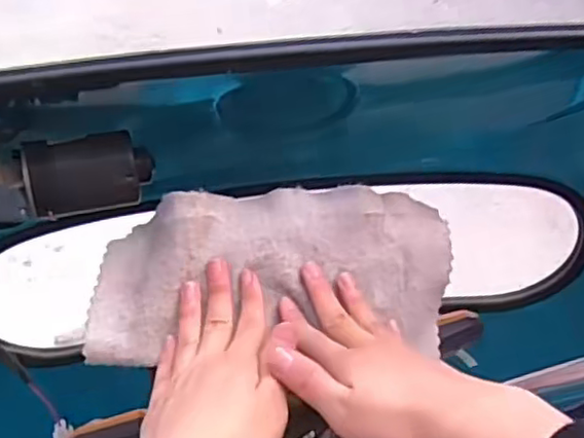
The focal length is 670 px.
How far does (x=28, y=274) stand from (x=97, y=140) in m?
1.28

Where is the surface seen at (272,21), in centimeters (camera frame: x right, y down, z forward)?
(-6.9, -71.3, 239.7)

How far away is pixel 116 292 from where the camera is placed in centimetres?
49.6

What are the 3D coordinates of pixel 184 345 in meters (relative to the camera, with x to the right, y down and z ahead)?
(-0.075, 0.089, 0.468)

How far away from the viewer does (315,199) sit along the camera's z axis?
52.4 centimetres

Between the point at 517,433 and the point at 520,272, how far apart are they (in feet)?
4.30

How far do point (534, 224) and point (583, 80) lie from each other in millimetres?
926

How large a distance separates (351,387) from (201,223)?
175 mm

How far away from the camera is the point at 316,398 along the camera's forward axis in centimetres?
40.4

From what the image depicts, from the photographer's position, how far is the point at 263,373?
428 mm

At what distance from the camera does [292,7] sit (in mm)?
2490

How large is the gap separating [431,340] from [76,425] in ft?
1.14

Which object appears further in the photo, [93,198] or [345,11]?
[345,11]

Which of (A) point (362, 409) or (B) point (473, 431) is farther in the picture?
(A) point (362, 409)

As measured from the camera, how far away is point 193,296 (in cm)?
48.7

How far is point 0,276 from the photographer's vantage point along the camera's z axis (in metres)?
1.65

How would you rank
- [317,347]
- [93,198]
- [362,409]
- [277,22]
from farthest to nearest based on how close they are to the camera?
[277,22] → [93,198] → [317,347] → [362,409]

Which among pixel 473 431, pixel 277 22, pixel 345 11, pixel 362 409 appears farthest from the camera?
pixel 345 11

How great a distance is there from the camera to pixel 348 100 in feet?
1.95

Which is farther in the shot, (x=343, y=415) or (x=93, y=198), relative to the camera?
(x=93, y=198)

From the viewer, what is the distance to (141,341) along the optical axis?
484mm

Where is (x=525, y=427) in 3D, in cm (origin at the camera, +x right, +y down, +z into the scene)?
(12.0, 10.7, 34.1)

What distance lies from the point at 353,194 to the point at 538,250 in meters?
1.14
